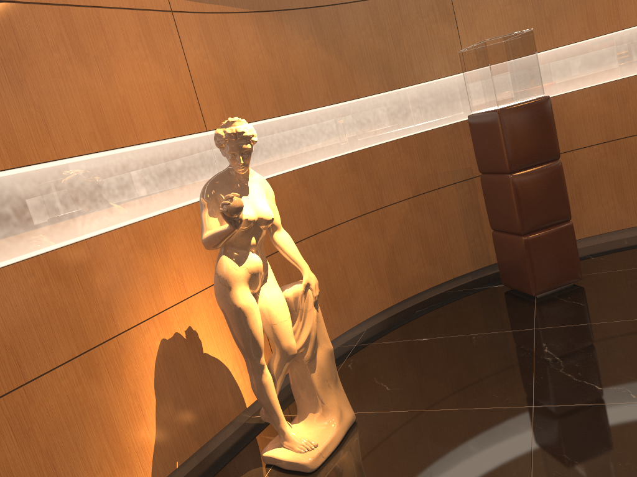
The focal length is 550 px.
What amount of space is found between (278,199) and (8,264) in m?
1.93

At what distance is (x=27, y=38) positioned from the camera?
8.53 feet

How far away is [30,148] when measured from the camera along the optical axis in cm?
256

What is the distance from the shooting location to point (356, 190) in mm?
4485

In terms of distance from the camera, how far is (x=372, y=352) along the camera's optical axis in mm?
4123

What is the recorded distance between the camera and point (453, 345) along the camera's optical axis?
388 centimetres

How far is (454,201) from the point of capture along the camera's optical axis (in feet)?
16.2

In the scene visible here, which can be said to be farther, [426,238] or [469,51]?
[426,238]

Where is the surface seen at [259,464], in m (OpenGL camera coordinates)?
(-0.32, -1.25, -3.05)

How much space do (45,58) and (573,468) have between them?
3.07 m

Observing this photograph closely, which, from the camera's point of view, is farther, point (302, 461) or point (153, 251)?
point (153, 251)

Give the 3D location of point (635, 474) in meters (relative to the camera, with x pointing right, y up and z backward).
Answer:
(1.29, -0.96, -2.25)

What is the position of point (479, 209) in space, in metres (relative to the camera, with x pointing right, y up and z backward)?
(1.46, 0.26, -5.01)

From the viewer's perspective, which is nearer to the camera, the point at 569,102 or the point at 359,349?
the point at 359,349

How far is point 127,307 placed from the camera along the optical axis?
288 cm

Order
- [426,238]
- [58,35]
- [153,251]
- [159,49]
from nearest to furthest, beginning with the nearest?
[58,35], [153,251], [159,49], [426,238]

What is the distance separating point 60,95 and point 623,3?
454 centimetres

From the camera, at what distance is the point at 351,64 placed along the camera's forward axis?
175 inches

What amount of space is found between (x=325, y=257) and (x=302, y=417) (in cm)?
143

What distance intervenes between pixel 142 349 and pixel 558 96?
162 inches

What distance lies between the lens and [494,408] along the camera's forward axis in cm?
298

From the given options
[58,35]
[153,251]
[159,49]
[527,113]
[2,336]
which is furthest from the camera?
[527,113]

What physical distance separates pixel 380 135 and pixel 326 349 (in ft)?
7.16
